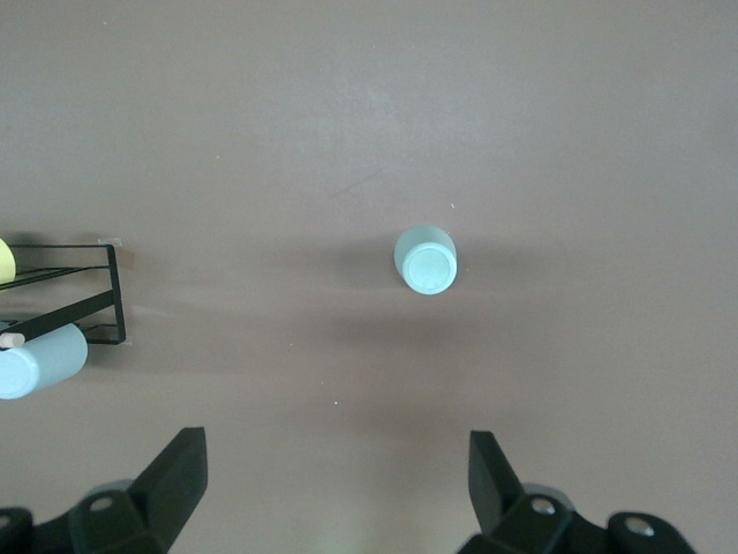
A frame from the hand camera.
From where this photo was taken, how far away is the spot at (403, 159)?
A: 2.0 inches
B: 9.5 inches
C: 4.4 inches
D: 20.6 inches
D

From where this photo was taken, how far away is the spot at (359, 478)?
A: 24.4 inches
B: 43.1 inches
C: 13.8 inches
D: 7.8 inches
A

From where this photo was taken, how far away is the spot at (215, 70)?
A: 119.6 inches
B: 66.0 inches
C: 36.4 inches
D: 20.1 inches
D

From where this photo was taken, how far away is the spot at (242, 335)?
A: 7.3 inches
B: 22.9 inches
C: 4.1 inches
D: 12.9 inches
B

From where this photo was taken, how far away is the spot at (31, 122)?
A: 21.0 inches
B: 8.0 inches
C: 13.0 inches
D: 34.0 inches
A

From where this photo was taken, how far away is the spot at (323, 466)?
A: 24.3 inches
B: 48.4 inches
A

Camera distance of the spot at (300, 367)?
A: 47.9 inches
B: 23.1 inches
B

